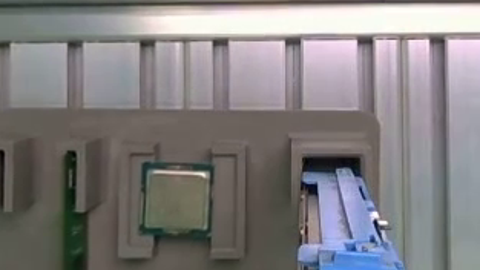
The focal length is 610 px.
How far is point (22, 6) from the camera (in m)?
0.329
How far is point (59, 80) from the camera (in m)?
0.328
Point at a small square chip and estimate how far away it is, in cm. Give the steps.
Position in the image: (175, 186)
Endpoints: (175, 234), (177, 164)
Apparent size = √((177 - 175)² + (234 - 164)²) = 70 px
Physical size ≈ 3.6 cm
Depth = focal length × physical size / apparent size = 610 × 3.6 / 70 = 31.4 cm
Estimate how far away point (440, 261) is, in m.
0.330
